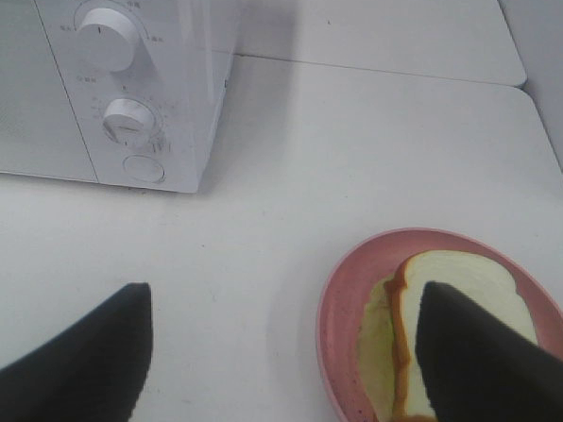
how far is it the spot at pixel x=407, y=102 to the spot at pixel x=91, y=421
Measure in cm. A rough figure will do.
Around 55 centimetres, point to point.
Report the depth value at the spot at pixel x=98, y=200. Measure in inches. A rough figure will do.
That's 18 inches.
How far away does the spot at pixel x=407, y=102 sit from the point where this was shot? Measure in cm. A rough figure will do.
Roughly 57 centimetres.
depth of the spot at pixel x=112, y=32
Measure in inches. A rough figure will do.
Looks like 11 inches.
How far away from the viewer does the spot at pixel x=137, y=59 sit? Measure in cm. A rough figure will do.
Its depth is about 32 centimetres.
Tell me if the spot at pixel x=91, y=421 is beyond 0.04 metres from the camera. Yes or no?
Yes
